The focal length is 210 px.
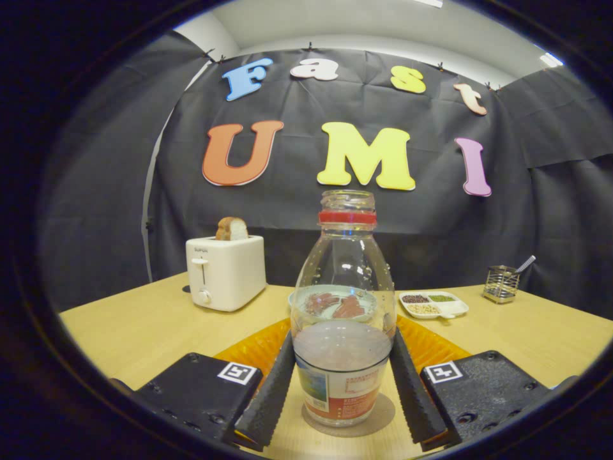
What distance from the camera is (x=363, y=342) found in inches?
3.26

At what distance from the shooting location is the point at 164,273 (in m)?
0.687

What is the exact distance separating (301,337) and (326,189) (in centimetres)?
59.4

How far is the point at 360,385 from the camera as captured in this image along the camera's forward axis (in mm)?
82

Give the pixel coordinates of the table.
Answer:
[138,329]

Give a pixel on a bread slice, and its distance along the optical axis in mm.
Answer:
[232, 229], 455 mm

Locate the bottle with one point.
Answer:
(342, 306)

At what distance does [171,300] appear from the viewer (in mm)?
352

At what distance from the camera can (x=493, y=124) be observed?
1.988ft

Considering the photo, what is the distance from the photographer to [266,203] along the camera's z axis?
653mm

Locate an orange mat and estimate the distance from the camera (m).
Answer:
(259, 348), 0.098 m

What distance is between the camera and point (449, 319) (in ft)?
1.039

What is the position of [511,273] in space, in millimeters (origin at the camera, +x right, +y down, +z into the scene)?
(539, 131, 345)

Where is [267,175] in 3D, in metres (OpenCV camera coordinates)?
(-0.131, -0.204, 0.661)

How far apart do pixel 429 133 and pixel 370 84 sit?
378mm

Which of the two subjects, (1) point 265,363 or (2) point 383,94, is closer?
(1) point 265,363

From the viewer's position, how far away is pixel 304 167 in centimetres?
65.7

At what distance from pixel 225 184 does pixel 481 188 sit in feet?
3.226

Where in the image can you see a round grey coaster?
(378, 415)

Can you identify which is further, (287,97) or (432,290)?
(287,97)

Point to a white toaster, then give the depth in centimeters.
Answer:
(225, 273), 36.4 centimeters

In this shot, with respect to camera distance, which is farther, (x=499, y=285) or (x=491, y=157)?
(x=491, y=157)

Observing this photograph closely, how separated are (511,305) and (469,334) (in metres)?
0.252
